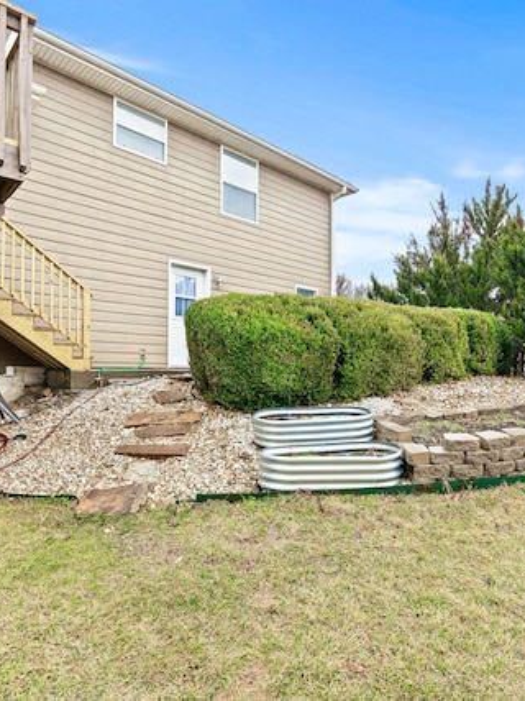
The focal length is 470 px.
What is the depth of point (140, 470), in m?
4.041
